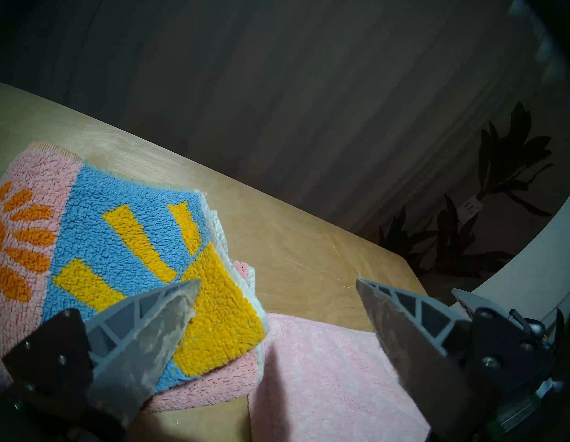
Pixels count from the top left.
What's the depth to the spot at pixel (x=77, y=131)?
[A] 0.381 metres
[B] 0.224 metres
[B] 0.224 metres
how far away is the spot at pixel (x=313, y=29) from the camera in this shot
[A] 1.147 metres
[B] 0.640 metres
[C] 2.055 metres
[D] 0.357 metres
[B] 0.640 metres
So how far away from us is the spot at pixel (x=374, y=224) in this picture?
[A] 0.609 metres
[B] 0.140 metres
[C] 1.272 metres
[D] 0.292 metres
[C] 1.272 metres
Please give distance of the spot at pixel (x=374, y=398) from the spot at pixel (x=502, y=246).
[A] 0.625 metres
[B] 1.114 metres
[C] 3.539 metres
[D] 1.985 metres
[B] 1.114 metres
